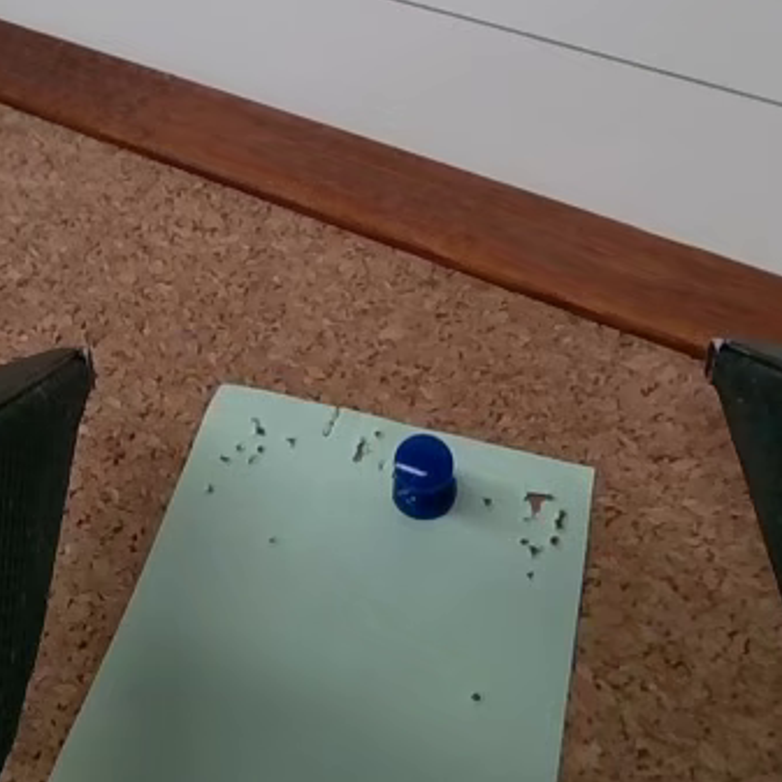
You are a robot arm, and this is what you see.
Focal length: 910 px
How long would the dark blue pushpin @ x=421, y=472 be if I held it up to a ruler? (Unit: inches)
0.4 in.
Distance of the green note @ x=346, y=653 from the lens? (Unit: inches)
4.1 in.
